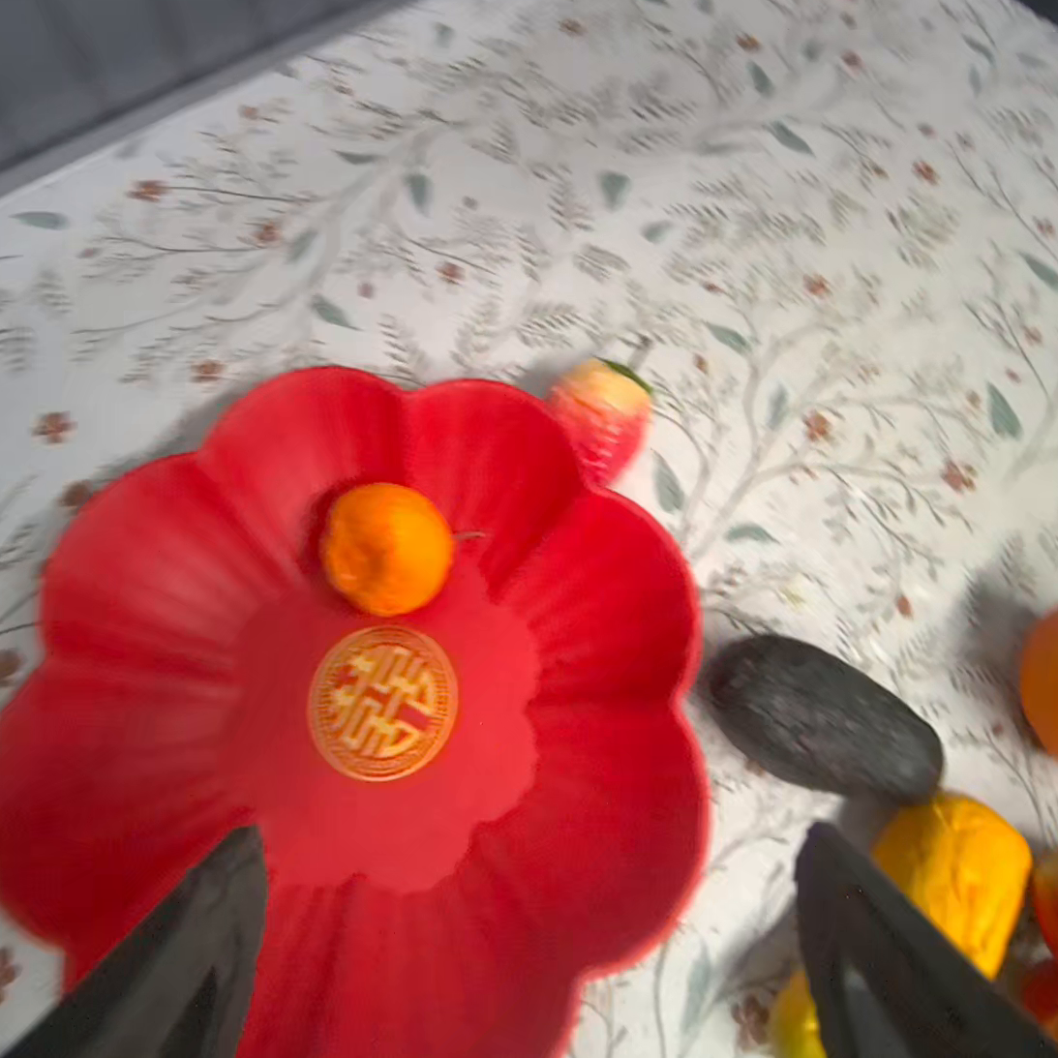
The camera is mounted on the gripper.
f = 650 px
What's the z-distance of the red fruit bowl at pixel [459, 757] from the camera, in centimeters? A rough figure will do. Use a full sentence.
From the viewpoint of this photo, the red fruit bowl at pixel [459, 757] is 27 centimeters away.
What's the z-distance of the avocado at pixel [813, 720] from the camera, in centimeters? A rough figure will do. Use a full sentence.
From the viewpoint of this photo, the avocado at pixel [813, 720] is 24 centimeters away.
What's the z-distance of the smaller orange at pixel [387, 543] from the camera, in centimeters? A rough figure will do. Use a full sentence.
From the viewpoint of this photo, the smaller orange at pixel [387, 543] is 26 centimeters away.
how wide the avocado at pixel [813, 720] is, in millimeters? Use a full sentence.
In reality, the avocado at pixel [813, 720] is 48 millimeters wide.
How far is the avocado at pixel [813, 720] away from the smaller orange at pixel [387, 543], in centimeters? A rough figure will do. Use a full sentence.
The Euclidean distance from the avocado at pixel [813, 720] to the smaller orange at pixel [387, 543] measures 17 centimeters.
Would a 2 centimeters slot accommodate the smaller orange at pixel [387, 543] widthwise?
No
